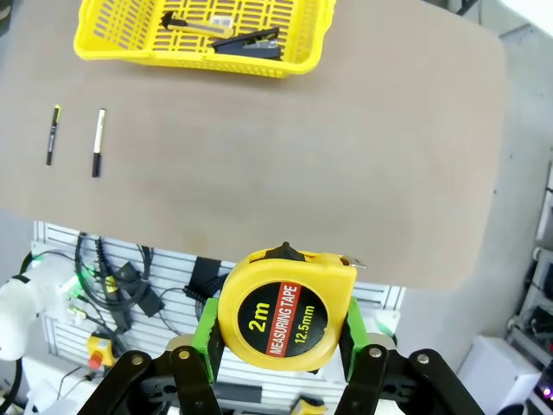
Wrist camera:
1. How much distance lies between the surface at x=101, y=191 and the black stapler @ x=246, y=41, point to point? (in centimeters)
39.9 cm.
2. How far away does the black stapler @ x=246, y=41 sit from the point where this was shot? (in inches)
19.1 in.
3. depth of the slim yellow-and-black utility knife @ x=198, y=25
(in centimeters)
49.0 cm.
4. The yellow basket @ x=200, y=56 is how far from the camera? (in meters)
0.343 m.
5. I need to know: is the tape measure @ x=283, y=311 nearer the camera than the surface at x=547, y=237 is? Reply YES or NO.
YES.
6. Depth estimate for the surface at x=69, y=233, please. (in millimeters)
721 mm.
